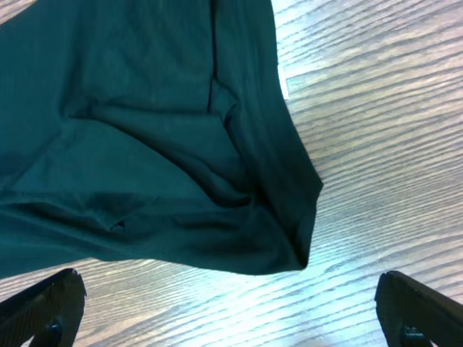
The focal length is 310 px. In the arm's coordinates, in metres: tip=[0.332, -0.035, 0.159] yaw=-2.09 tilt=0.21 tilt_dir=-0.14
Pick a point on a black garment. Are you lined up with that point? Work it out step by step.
Black garment: pixel (115, 152)
Where the gripper would land: (246, 169)
Offset right in the picture ~ -0.110 m
Offset up in the picture ~ 0.011 m
Picture right, in the arm's axes = (cos(yaw), sin(yaw)) = (cos(-2.09), sin(-2.09)) = (-0.496, -0.868)
Picture up, in the arm's axes = (-sin(yaw), cos(yaw)) = (0.868, -0.496)
Move = offset right * picture right + offset up * picture up = -0.110 * (-0.496, -0.868) + 0.011 * (0.868, -0.496) = (0.064, 0.090) m
Target = tip + move = (0.332, -0.035) + (0.064, 0.090) = (0.396, 0.055) m
Length of the move = sqrt(0.064**2 + 0.090**2) = 0.110 m
Lined up (within 0.02 m)? 0.110 >= 0.02, so no
